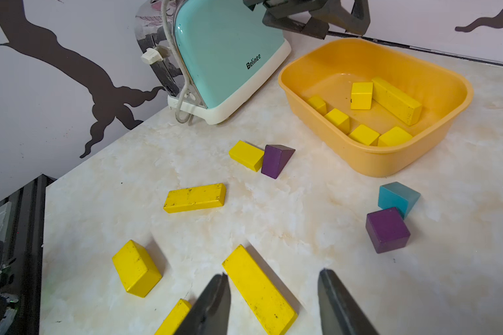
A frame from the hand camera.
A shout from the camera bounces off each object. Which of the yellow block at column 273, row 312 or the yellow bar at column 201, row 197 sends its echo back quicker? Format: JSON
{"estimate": "the yellow block"}
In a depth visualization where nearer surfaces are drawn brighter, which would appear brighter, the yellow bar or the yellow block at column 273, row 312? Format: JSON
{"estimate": "the yellow block"}
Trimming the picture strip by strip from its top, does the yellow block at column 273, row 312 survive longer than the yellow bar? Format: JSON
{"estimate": "yes"}
